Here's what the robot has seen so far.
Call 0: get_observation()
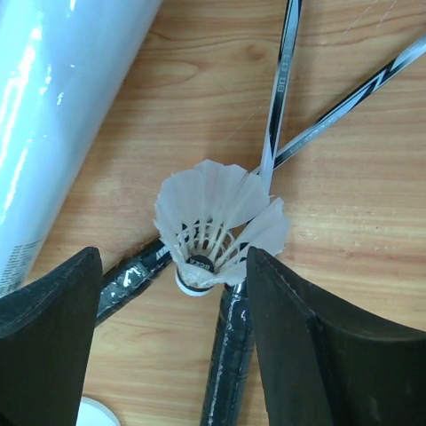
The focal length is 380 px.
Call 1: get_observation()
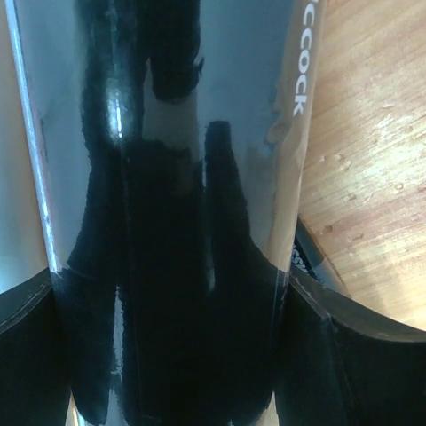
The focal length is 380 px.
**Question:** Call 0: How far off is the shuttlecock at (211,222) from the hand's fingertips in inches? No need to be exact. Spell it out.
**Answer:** two inches

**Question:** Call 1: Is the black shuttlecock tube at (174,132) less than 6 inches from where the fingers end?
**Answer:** yes

